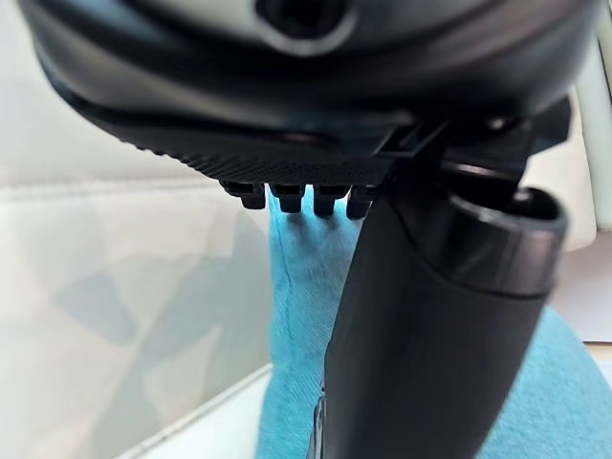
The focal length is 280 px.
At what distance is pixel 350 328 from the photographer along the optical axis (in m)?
0.065

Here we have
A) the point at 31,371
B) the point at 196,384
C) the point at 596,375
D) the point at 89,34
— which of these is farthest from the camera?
the point at 196,384

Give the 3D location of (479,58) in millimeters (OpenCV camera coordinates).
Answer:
(22, -25, 38)

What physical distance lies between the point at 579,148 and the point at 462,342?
2.189 ft

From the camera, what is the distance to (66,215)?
0.615 feet

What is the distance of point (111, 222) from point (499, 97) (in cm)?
23.7

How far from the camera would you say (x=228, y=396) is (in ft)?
0.744

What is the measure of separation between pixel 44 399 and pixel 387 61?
24.4 centimetres

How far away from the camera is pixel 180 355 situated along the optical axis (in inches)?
8.36

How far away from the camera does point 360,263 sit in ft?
0.207

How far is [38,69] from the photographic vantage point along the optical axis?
192mm

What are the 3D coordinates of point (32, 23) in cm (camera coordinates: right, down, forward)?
(-4.6, -3.5, 4.3)

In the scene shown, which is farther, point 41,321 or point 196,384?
point 196,384

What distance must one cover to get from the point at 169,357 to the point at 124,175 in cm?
13.9

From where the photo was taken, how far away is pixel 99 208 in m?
0.199

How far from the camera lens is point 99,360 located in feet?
0.599

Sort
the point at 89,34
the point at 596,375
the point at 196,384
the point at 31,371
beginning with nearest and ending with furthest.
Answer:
1. the point at 89,34
2. the point at 596,375
3. the point at 31,371
4. the point at 196,384

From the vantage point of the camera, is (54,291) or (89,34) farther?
(54,291)

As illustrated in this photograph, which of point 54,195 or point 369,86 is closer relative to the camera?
point 369,86

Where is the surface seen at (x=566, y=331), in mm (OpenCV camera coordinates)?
(124, 44, 140)

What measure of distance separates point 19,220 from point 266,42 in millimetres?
227

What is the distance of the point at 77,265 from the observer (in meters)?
0.186

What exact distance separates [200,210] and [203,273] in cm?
5.3
